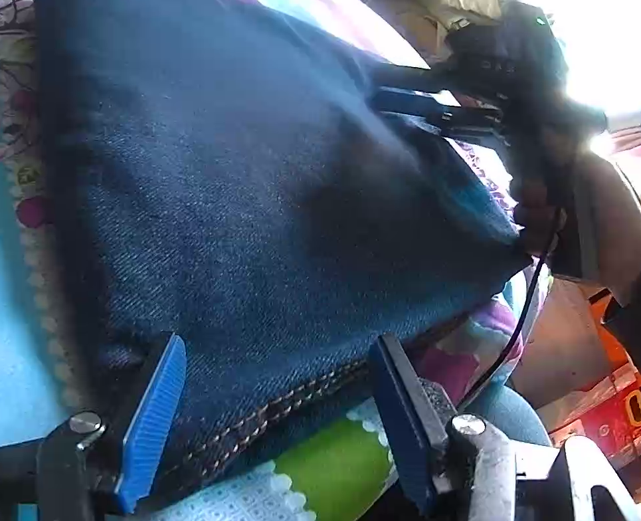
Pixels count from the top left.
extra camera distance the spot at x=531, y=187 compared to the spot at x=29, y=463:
8 in
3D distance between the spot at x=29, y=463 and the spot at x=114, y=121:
5 in
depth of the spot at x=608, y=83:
51 in
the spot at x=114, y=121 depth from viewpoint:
6 in
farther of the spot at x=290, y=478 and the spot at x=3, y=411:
the spot at x=290, y=478
